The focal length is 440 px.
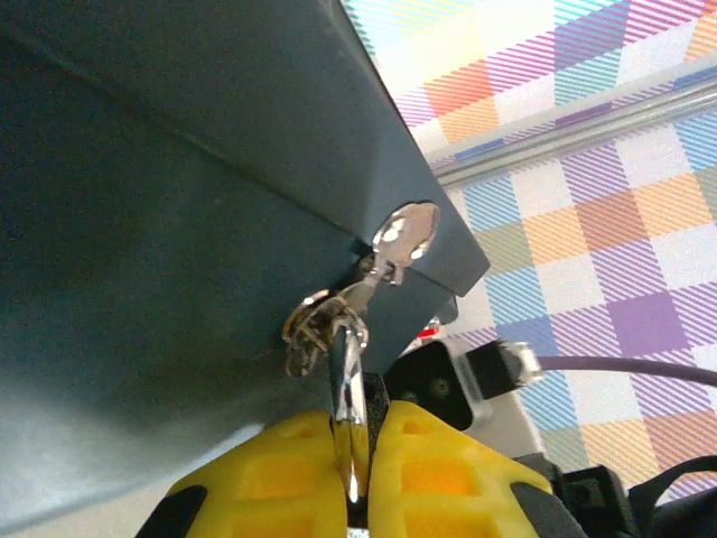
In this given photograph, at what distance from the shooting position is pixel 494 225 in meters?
0.805

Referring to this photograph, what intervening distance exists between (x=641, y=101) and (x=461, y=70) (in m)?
0.349

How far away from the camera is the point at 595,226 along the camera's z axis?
735 mm

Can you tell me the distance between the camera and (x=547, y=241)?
0.762 metres

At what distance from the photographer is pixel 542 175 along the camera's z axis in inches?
31.11

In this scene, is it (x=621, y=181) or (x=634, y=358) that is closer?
(x=634, y=358)

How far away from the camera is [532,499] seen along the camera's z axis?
5.9 cm

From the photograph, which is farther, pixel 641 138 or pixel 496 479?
pixel 641 138

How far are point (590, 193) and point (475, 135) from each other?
0.731 ft

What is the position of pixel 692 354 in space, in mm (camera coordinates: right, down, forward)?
(502, 124, 641)

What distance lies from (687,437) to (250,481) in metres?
0.771

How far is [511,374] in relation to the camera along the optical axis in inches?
7.65

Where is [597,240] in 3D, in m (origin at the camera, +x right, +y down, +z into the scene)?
(0.410, -0.050, 0.729)

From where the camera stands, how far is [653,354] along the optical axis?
660mm

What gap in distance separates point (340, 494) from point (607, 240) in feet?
2.595

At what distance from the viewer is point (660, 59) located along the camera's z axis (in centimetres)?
63.0

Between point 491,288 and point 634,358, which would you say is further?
point 491,288

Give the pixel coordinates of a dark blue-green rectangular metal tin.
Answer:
(169, 224)
